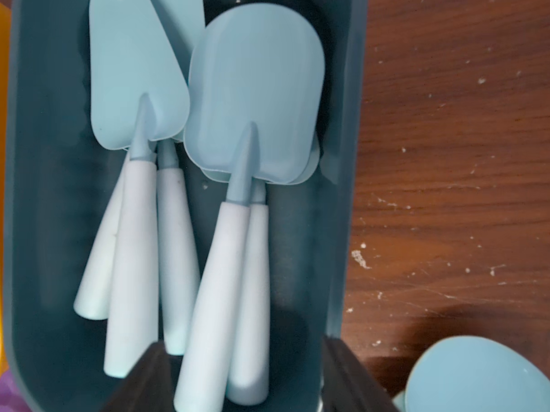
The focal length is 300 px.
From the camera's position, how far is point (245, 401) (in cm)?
17.2

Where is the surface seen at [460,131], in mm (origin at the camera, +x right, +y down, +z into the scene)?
(105, -41, 196)

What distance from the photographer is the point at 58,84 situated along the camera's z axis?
0.500 feet

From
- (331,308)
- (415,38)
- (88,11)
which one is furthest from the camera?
(415,38)

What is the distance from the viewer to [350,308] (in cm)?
20.1

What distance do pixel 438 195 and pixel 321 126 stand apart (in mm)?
79

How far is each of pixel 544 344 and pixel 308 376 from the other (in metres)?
0.14

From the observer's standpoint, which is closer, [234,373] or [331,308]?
[331,308]

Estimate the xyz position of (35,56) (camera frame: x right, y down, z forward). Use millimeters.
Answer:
(-126, -74, 138)

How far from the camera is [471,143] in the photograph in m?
0.20

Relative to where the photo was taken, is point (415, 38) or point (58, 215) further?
point (415, 38)

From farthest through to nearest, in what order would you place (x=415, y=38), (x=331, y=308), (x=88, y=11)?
(x=415, y=38) → (x=88, y=11) → (x=331, y=308)

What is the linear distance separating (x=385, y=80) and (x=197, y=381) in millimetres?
192

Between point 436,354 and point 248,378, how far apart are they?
0.354 feet

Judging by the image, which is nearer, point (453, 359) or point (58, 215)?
point (58, 215)

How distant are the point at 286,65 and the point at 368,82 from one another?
0.198ft

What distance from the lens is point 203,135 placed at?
0.17m

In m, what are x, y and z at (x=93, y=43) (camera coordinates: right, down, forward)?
(-0.107, -0.090, 0.160)

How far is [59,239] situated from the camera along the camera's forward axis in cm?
16.5

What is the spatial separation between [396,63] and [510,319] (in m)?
0.15

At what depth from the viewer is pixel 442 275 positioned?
0.657 feet

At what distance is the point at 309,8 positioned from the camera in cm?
17.4

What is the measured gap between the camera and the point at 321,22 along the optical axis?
17.2cm
